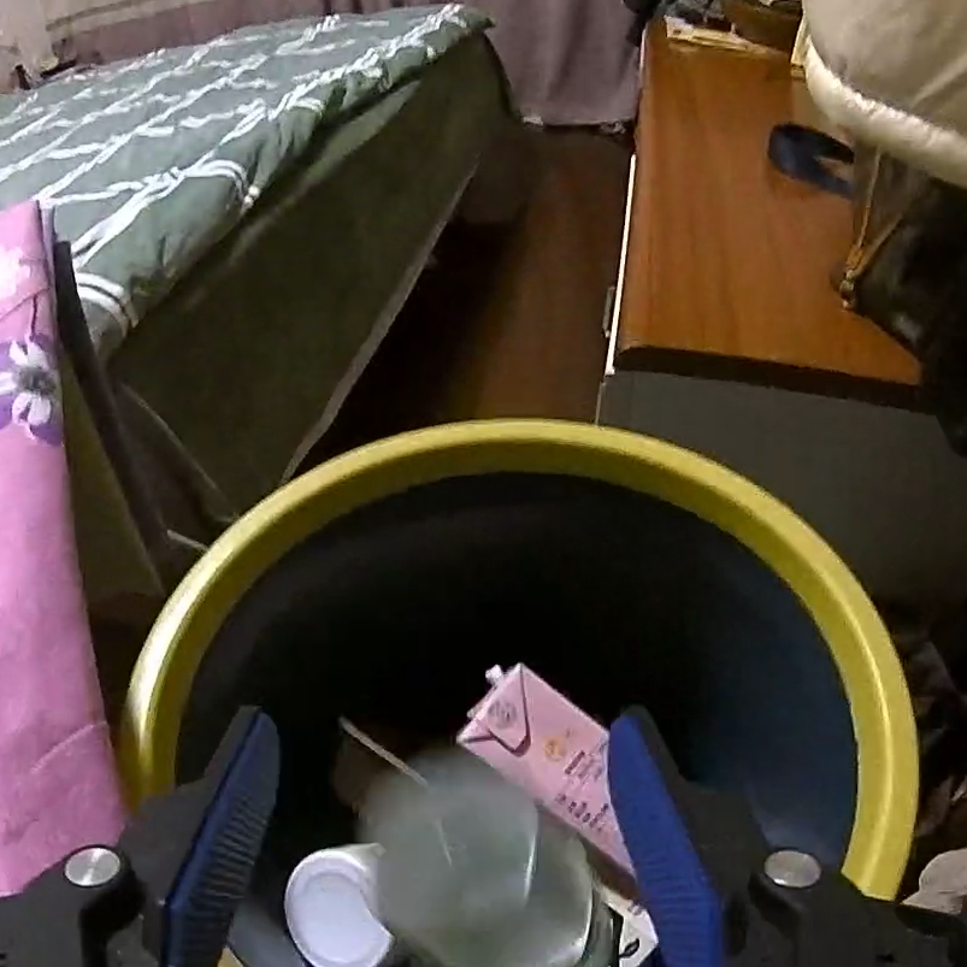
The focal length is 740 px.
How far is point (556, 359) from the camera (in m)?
1.53
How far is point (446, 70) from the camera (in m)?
1.41
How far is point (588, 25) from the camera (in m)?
2.12
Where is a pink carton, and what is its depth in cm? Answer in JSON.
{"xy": [523, 729], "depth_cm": 26.7}
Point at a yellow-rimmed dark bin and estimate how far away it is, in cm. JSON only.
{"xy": [611, 560], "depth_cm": 28.1}
